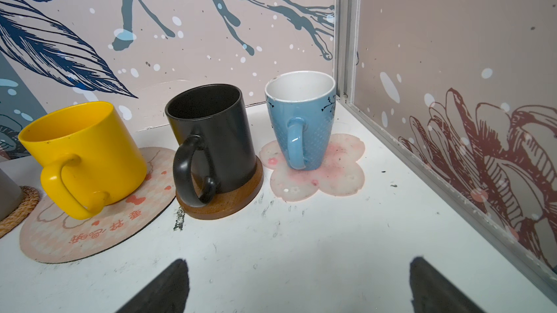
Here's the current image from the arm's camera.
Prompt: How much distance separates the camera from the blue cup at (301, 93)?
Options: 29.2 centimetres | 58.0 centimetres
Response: 29.2 centimetres

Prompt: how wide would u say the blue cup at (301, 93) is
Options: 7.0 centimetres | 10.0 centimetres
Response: 7.0 centimetres

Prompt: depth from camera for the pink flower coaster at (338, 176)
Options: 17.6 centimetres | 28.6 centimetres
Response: 28.6 centimetres

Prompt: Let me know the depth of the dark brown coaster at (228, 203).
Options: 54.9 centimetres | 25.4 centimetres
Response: 25.4 centimetres

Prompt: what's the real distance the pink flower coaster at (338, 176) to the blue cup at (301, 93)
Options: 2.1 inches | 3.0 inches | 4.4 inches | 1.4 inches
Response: 4.4 inches

